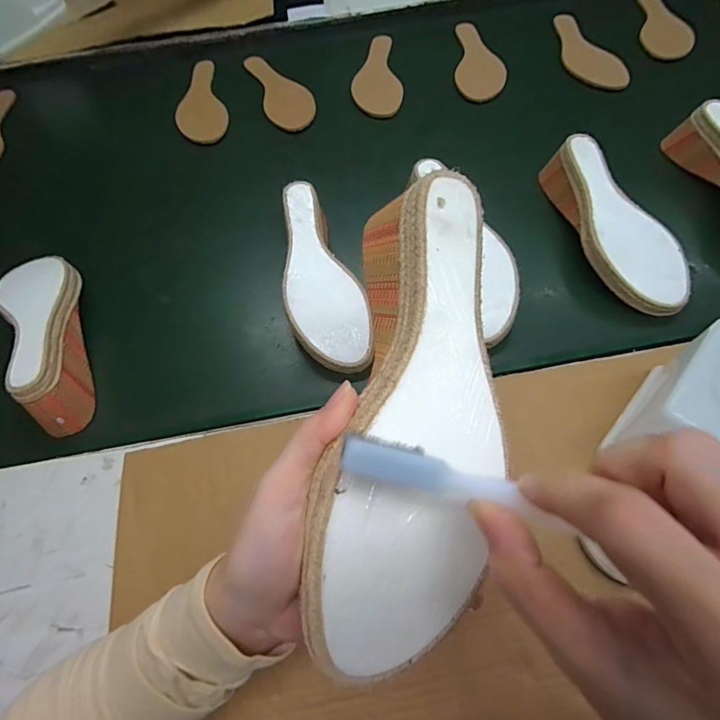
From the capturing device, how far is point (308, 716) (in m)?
0.307

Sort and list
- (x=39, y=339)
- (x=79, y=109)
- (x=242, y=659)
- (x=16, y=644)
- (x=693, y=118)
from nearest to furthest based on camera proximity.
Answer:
(x=242, y=659) → (x=16, y=644) → (x=39, y=339) → (x=693, y=118) → (x=79, y=109)

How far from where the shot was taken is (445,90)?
691mm

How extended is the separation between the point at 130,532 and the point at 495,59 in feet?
2.820

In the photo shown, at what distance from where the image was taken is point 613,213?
1.570 ft

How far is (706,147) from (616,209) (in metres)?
0.182

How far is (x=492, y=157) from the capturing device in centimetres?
60.2

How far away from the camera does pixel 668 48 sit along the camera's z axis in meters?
0.707

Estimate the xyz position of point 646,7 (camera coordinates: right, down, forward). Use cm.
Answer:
(50.4, -61.9, 75.2)

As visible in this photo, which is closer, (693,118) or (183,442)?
(183,442)

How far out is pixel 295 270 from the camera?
469mm

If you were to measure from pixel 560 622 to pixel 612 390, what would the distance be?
12.88 inches

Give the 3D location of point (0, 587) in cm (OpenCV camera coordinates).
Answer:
(-30.7, 19.4, 36.6)

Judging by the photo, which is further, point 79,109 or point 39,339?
point 79,109

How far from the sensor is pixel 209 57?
778 mm

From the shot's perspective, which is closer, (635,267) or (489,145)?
(635,267)

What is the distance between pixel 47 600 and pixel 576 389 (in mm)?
500

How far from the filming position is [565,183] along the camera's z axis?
0.527 meters

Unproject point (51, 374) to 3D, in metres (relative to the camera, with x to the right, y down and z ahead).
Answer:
(-0.302, 0.014, 0.419)

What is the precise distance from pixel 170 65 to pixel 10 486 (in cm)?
75.1

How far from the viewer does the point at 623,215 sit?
1.567 feet

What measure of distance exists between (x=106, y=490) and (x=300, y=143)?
52.9cm

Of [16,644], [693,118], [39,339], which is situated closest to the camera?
[16,644]
